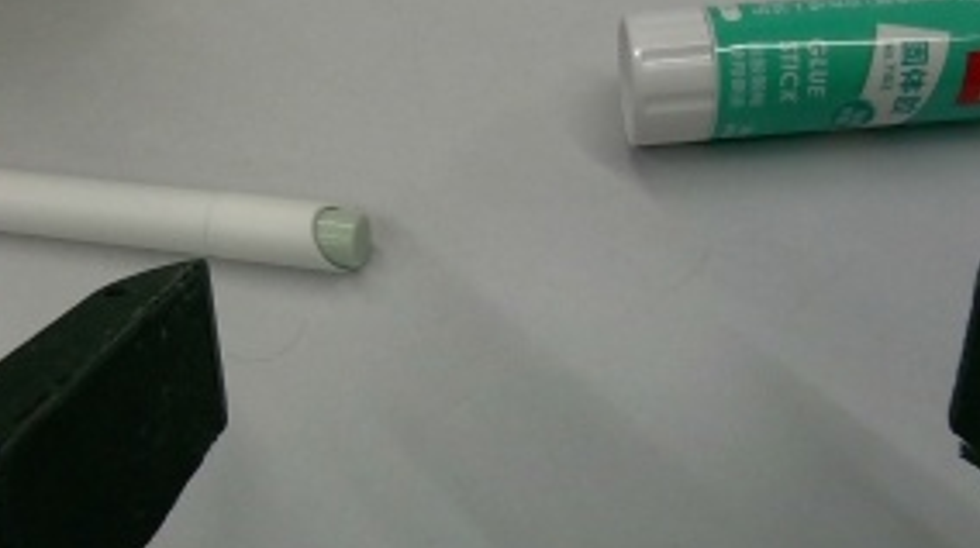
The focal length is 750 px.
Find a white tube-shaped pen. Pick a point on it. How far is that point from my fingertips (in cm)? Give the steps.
Where the fingertips would meet: pixel (575, 274), depth ≈ 11.2 cm
White tube-shaped pen: pixel (205, 222), depth ≈ 13.7 cm
Forward = object depth − fingertip depth = 13.7 − 11.2 = 2.5 cm
Right of the fingertips ≈ -6.6 cm
Down from the fingertips ≈ -0.8 cm
Distance = √(forward² + right² + down²) = √(2.5² + (-6.6)² + (-0.8)²) = 7.1 cm
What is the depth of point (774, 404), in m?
0.12
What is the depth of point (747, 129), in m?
0.14
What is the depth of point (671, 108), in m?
0.13
